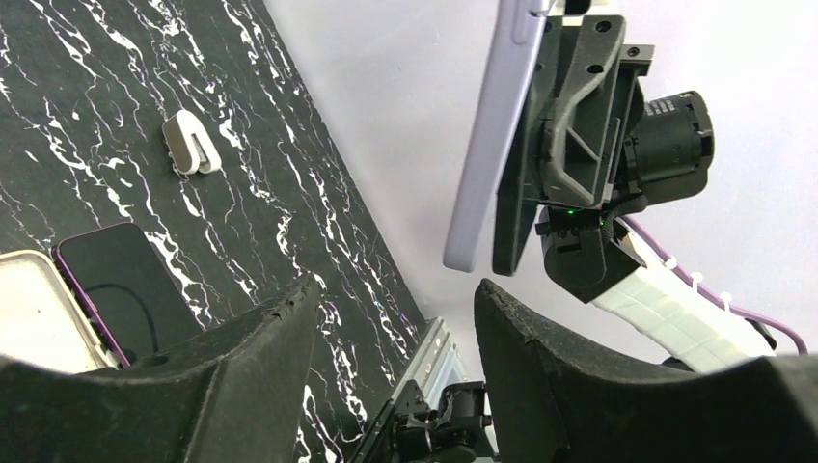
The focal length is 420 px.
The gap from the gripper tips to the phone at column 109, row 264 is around 298 mm.
